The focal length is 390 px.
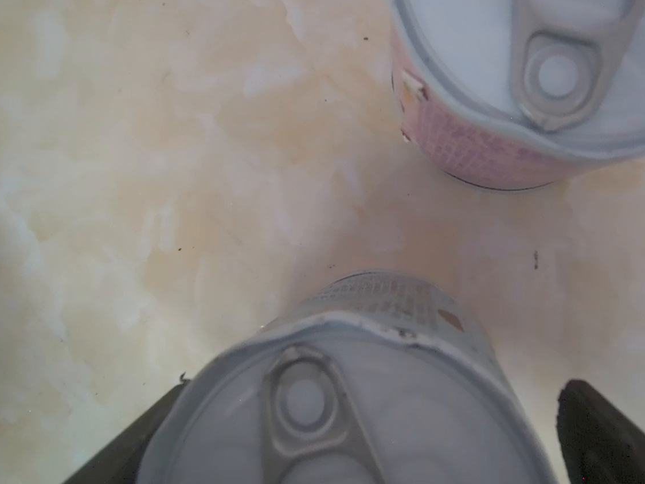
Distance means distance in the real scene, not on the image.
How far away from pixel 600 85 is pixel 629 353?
0.091 m

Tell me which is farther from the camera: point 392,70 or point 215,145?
point 215,145

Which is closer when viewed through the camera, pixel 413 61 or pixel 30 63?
pixel 413 61

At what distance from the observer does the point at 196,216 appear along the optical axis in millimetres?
140

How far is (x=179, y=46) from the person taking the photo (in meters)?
0.138

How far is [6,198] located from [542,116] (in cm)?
17.9

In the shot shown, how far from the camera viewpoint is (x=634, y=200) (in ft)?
0.350

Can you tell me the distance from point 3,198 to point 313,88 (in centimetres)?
11.9

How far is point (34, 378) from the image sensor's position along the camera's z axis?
6.14 inches

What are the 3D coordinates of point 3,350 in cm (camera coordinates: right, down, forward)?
(-10.9, 3.3, 15.8)

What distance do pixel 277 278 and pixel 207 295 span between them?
2.5 centimetres

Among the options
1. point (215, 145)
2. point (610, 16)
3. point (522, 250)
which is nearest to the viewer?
point (610, 16)

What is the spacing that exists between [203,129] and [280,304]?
0.205ft

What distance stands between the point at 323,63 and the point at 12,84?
0.117 metres

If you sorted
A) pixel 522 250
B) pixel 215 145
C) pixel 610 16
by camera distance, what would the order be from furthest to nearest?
pixel 215 145 > pixel 522 250 > pixel 610 16

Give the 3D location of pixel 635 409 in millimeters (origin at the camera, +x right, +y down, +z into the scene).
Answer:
(94, 47, 111)

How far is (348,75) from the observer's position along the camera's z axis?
0.410 ft

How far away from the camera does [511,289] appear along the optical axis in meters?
0.117

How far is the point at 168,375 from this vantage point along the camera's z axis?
0.145m

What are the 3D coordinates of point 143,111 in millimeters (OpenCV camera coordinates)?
(-63, -45, 143)

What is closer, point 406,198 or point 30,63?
point 406,198

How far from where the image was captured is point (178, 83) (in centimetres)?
13.9

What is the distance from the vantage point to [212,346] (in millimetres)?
141
